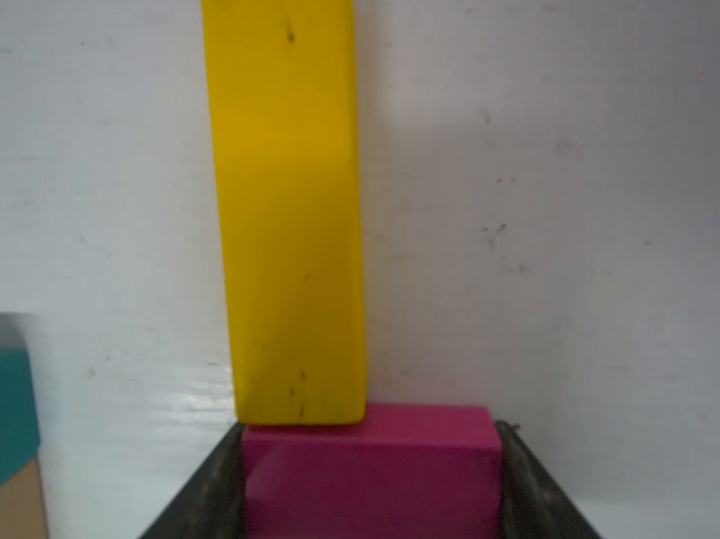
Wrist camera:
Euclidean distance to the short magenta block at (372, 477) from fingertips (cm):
1.6
